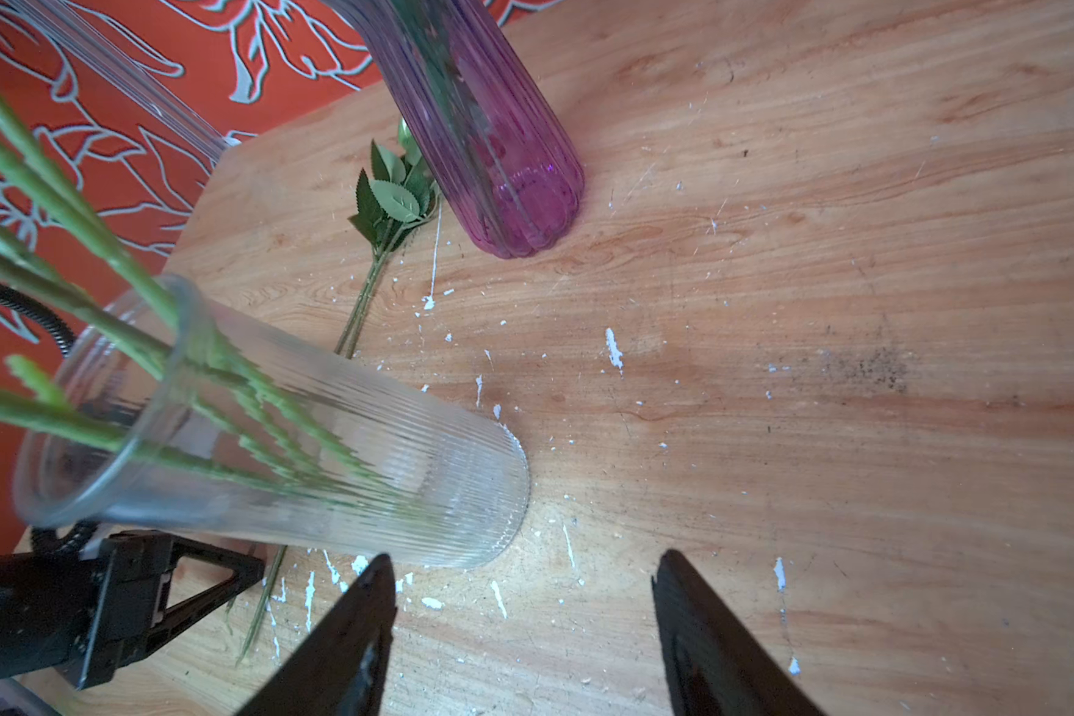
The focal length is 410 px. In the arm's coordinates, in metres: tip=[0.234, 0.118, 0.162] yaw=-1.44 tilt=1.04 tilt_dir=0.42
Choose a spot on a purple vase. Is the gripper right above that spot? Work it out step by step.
Purple vase: at (495, 142)
Spot straight below the gripper: (649, 573)
Error right in the picture: about -0.045 m
Error up in the picture: about 0.225 m
Picture right, in the arm's axes = (cos(yaw), sin(yaw)) = (cos(-1.44), sin(-1.44)) = (0.130, -0.991)
Picture up, in the arm's axes = (-sin(yaw), cos(yaw)) = (0.991, 0.130)
Move = error right * picture right + error up * picture up = -0.045 * (0.130, -0.991) + 0.225 * (0.991, 0.130) = (0.217, 0.074) m
Goal = tip + move = (0.234, 0.118) + (0.217, 0.074) = (0.451, 0.192) m
Length of the move = sqrt(0.217^2 + 0.074^2) = 0.229 m
Lined up (within 0.02 m)? 0.229 >= 0.02, so no
